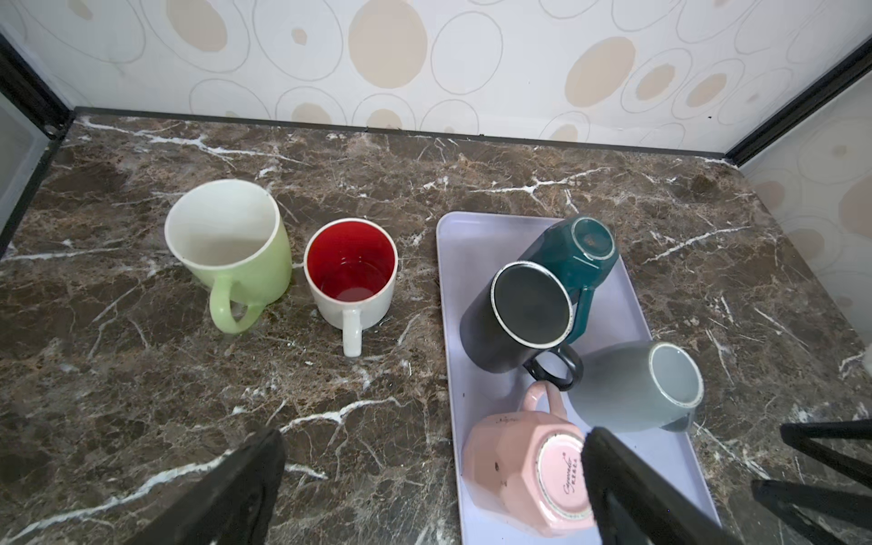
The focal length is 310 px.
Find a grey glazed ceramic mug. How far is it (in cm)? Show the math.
Pixel: (640, 388)
Edge pixels: (635, 341), (636, 431)
Size in the image = √((636 − 635)² + (431 − 341)²) = 90 px
Physical size ≈ 8.0 cm
Distance = focal length × physical size / size in the image = 310 × 8.0 / 90 = 27.6 cm
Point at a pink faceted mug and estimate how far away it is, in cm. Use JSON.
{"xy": [522, 475], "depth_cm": 20.3}
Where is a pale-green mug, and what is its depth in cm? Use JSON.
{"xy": [225, 233], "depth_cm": 29.7}
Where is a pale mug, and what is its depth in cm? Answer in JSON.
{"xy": [349, 258], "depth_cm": 34.5}
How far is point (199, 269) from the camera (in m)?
0.23
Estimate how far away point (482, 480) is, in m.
0.25
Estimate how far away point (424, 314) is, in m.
0.36
